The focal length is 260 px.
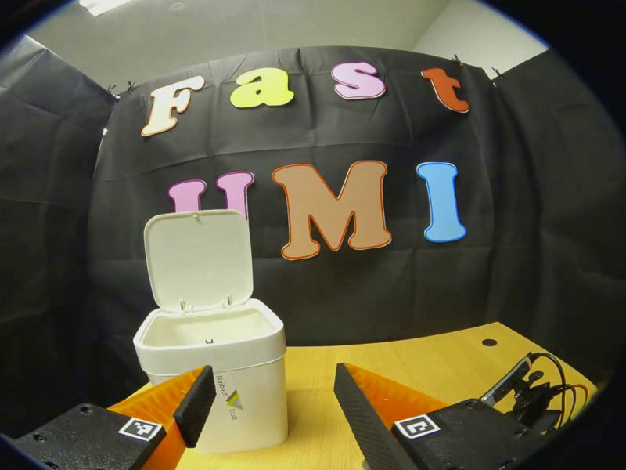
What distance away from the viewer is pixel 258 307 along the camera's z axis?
0.415 m

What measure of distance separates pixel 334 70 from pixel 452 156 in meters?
0.529

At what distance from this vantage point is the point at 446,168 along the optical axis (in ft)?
2.219

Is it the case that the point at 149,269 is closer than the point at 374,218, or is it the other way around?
the point at 149,269

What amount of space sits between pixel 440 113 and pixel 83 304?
60.98 inches

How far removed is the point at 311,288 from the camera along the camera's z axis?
721 mm

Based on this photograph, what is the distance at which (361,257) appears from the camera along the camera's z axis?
71.2 centimetres

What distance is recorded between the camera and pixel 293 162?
70.8 cm

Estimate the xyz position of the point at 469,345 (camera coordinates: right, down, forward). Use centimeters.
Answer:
(48.7, 35.6, 56.3)

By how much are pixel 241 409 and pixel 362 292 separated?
532 millimetres

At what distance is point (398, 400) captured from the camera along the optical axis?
0.086 metres

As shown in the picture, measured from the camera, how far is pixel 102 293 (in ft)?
2.343

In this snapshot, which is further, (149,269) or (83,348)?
(83,348)

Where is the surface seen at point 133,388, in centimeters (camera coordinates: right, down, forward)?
(-82.0, 82.8, 71.4)

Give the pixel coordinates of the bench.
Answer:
(315,468)

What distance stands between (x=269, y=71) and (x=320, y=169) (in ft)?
1.692

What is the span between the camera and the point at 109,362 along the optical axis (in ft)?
2.177

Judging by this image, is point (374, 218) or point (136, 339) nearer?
point (136, 339)
